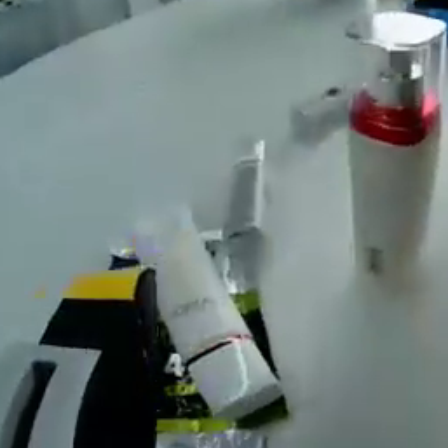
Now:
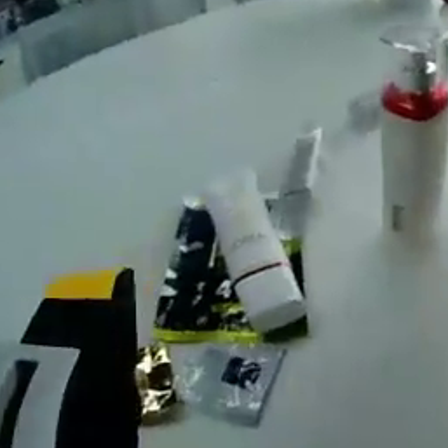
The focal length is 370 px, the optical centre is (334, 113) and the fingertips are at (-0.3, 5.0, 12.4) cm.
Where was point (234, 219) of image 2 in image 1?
[169, 273]
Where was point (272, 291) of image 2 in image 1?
[237, 376]
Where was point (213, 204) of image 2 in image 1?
[142, 249]
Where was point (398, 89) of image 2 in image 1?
[373, 100]
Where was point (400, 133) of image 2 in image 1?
[374, 153]
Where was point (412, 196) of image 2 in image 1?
[392, 229]
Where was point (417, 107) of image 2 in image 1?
[400, 124]
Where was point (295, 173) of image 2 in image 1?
[238, 207]
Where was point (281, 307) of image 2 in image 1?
[251, 395]
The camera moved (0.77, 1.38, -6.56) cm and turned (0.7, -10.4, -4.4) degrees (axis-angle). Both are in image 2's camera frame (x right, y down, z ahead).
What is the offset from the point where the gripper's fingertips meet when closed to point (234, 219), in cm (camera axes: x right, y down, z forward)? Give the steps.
Same point in image 1: (169, 273)
Lens distortion: too large to triangulate
Depth by eye ≈ 28.4 cm
Right of the camera ≈ -8.2 cm
Down from the camera ≈ 8.7 cm
From the fingertips = (right, down, depth) - fingertips = (-8.2, 8.7, 28.4) - (-0.3, 5.0, 12.4) = (-7.9, 3.7, 16.0) cm
Would the fingertips close on that exact spot? no
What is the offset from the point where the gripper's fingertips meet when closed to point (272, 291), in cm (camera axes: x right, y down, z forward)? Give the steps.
Same point in image 1: (237, 376)
Lens distortion: too large to triangulate
Depth by eye ≈ 21.5 cm
Right of the camera ≈ -4.0 cm
Down from the camera ≈ 11.4 cm
From the fingertips = (right, down, depth) - fingertips = (-4.0, 11.4, 21.5) - (-0.3, 5.0, 12.4) = (-3.7, 6.4, 9.1) cm
Would the fingertips close on that exact spot? no
